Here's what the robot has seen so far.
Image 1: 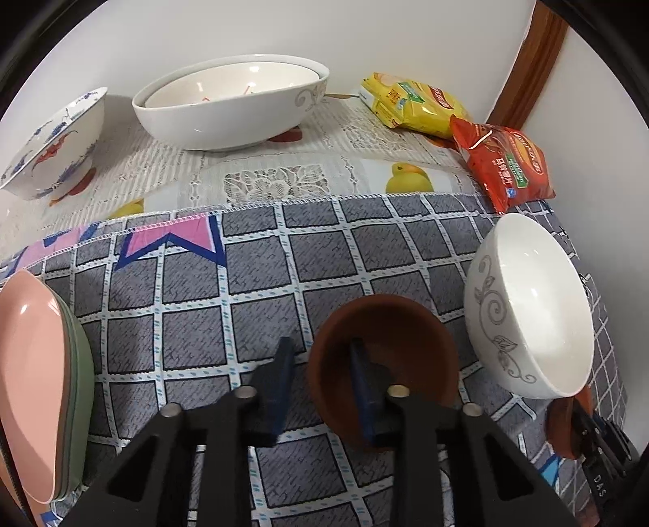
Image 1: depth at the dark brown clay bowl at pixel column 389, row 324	5.0 inches
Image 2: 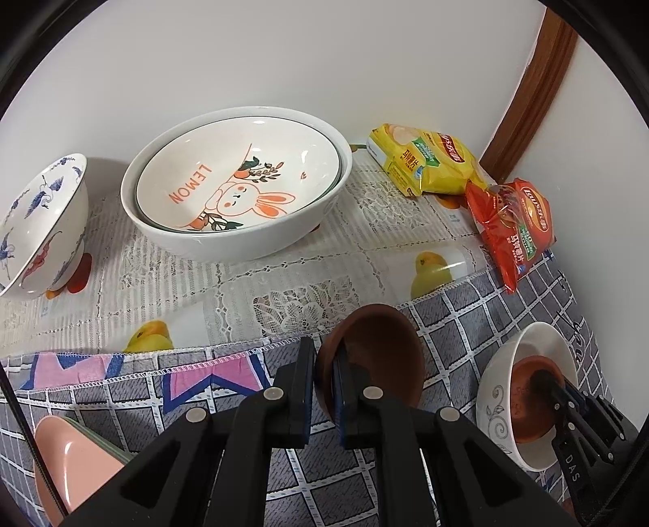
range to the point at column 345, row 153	7.4 inches
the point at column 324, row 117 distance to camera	10.9 inches
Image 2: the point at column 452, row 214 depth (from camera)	10.9 inches
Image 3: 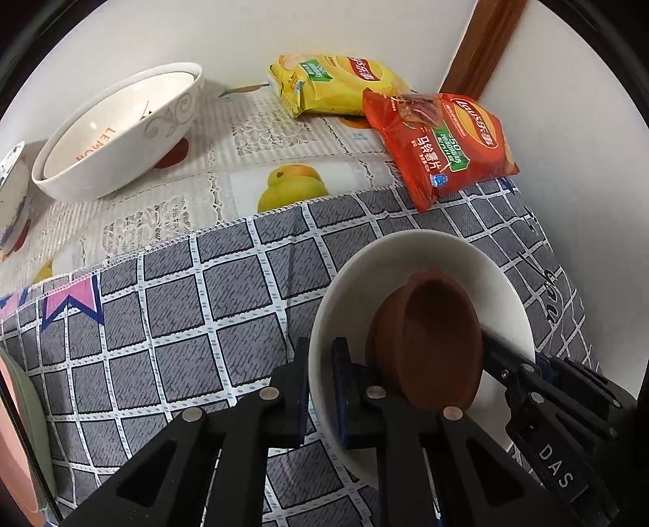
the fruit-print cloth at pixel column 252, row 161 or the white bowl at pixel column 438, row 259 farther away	The fruit-print cloth
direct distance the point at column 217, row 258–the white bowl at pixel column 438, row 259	5.1 inches
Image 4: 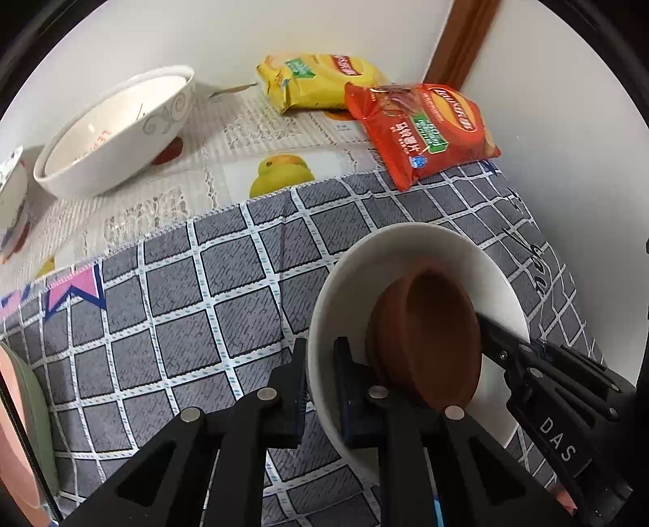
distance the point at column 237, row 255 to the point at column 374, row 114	6.6 inches
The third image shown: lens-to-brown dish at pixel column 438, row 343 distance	4.4 inches
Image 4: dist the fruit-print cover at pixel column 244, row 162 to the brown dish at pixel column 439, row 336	7.7 inches
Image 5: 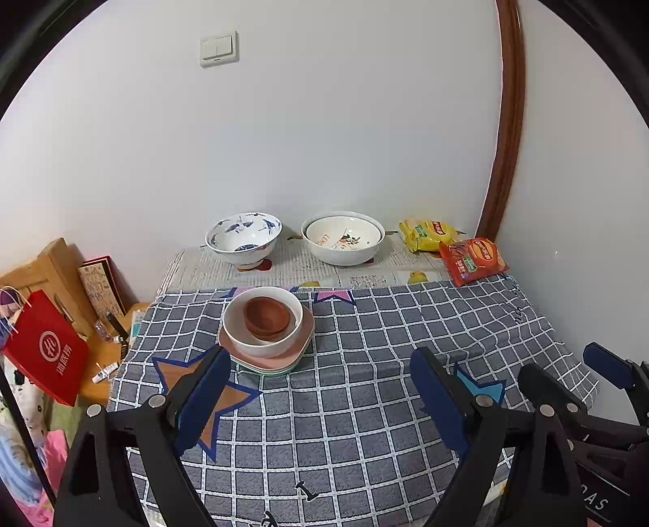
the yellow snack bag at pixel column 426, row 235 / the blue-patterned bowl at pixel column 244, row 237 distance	18.7 inches
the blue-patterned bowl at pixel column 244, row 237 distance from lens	24.4 inches
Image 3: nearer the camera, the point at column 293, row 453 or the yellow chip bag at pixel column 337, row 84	The point at column 293, row 453
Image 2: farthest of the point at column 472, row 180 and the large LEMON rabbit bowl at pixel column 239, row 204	The point at column 472, row 180
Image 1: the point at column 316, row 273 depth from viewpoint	5.8 inches
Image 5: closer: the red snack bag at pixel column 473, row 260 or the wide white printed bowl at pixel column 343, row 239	The red snack bag
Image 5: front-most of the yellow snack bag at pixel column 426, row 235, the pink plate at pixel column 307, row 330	The pink plate
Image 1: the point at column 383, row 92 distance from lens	9.4 inches
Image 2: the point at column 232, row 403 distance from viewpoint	5.6 inches
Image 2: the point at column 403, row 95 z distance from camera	10.7 inches
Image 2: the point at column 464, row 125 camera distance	13.5 inches
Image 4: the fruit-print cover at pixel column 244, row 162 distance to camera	7.5 inches
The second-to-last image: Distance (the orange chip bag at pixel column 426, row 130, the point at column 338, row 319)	7.5 inches
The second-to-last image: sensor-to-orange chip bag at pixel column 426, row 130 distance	7.1 inches
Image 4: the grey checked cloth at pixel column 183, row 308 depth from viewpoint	5.5 inches
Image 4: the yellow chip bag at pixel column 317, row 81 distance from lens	8.0 inches
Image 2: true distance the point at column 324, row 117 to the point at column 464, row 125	11.2 inches
